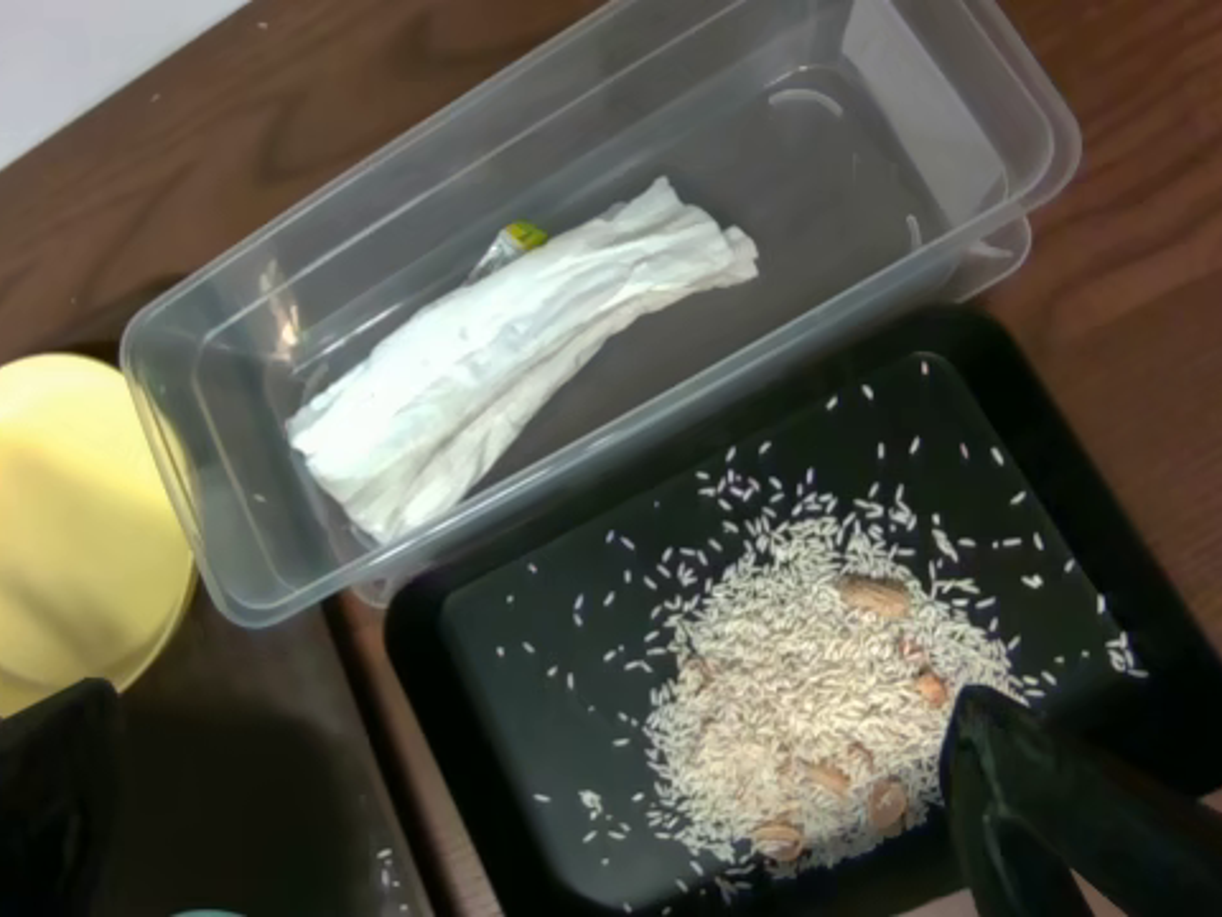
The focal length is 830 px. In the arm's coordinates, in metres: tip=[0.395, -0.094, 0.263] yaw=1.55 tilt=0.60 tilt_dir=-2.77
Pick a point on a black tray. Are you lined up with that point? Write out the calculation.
Black tray: at (523, 729)
Spot straight below the gripper: (688, 614)
Error right in the image ~ -0.073 m
Error up in the image ~ -0.052 m
Image right, in the arm's axes = (cos(yaw), sin(yaw)) = (cos(1.55), sin(1.55)) = (0.021, 1.000)
Image up, in the arm's axes = (-sin(yaw), cos(yaw)) = (-1.000, 0.021)
Move = error right * image right + error up * image up = -0.073 * (0.021, 1.000) + (-0.052) * (-1.000, 0.021) = (0.050, -0.074) m
Goal = tip + move = (0.395, -0.094) + (0.050, -0.074) = (0.445, -0.168) m
Distance to move = sqrt(0.050**2 + (-0.074)**2) = 0.089 m
Lined up (within 0.02 m)? 0.089 >= 0.02, so no
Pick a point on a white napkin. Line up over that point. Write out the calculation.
White napkin: at (421, 416)
Spot straight below the gripper: (688, 614)
Error right in the image ~ -0.106 m
Error up in the image ~ 0.082 m
Image right, in the arm's axes = (cos(yaw), sin(yaw)) = (cos(1.55), sin(1.55)) = (0.021, 1.000)
Image up, in the arm's axes = (-sin(yaw), cos(yaw)) = (-1.000, 0.021)
Move = error right * image right + error up * image up = -0.106 * (0.021, 1.000) + 0.082 * (-1.000, 0.021) = (-0.084, -0.104) m
Goal = tip + move = (0.395, -0.094) + (-0.084, -0.104) = (0.311, -0.198) m
Distance to move = sqrt((-0.084)**2 + (-0.104)**2) = 0.134 m
Lined up before moving (within 0.02 m)? 0.134 >= 0.02, so no
